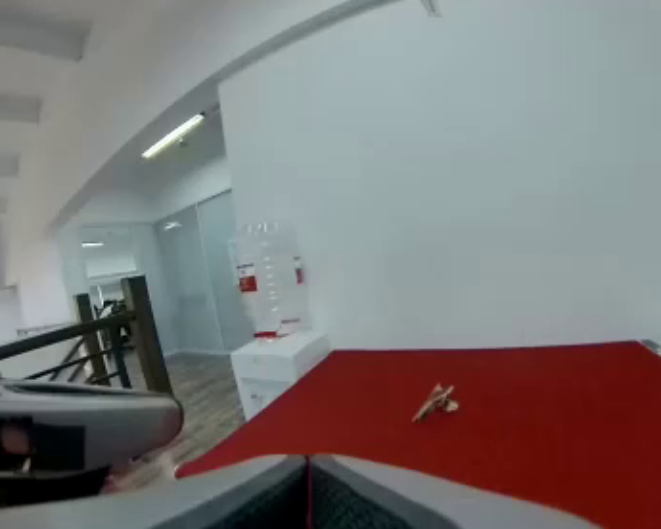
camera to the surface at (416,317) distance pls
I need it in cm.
approx. 107.5 cm
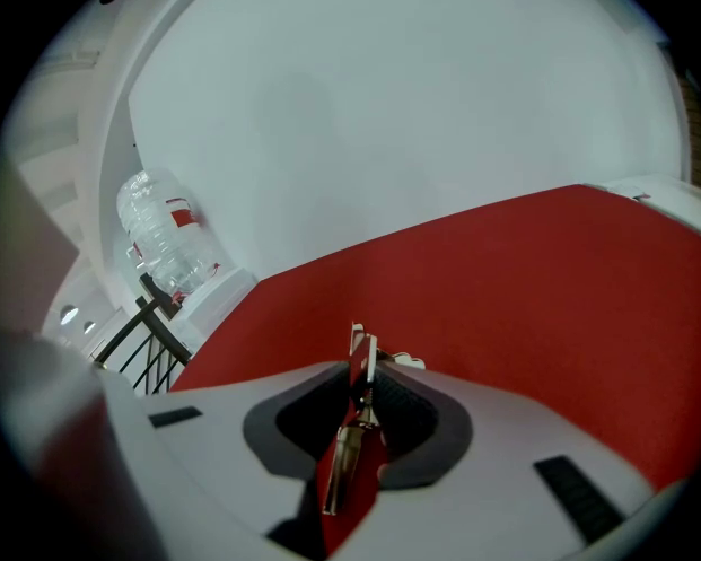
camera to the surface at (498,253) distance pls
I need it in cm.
approx. 20.4 cm
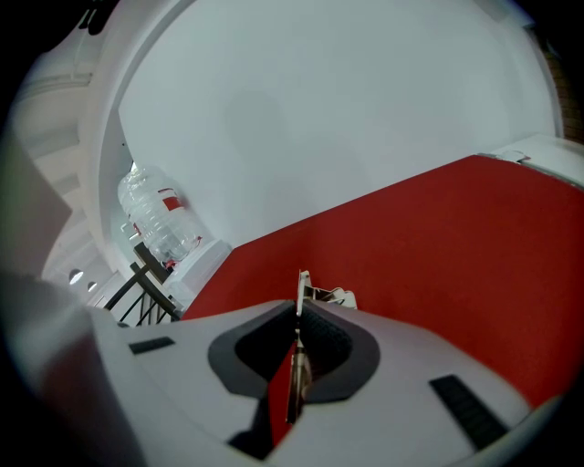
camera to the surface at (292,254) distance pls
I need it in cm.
approx. 35.7 cm
